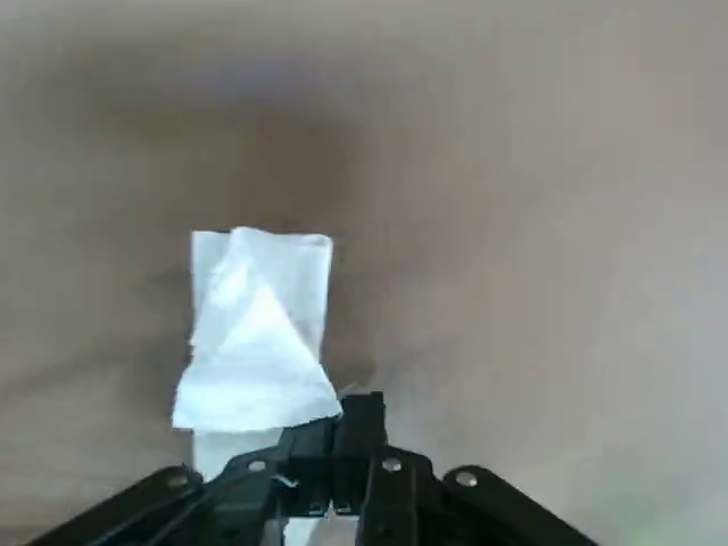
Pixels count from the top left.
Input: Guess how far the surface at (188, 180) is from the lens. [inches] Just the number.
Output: 4.8
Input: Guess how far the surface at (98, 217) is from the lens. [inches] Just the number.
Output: 4.7
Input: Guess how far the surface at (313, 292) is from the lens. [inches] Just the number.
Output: 5.7
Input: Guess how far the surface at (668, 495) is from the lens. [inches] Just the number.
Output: 11.6
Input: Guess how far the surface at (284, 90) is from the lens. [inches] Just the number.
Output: 4.6
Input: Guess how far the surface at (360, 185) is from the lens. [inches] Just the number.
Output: 5.3
